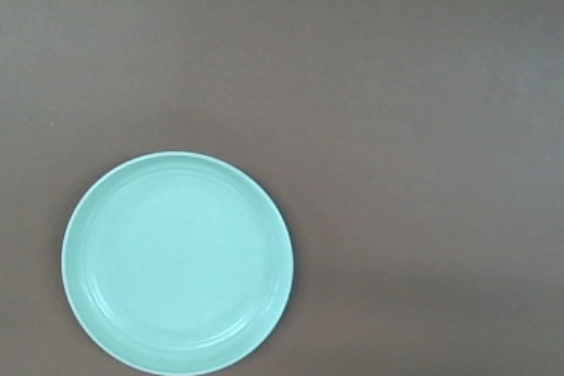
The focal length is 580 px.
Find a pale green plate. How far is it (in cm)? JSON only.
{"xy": [178, 264], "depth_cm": 52.0}
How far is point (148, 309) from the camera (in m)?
0.53
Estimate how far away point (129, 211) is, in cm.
50.8
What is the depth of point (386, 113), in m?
0.49
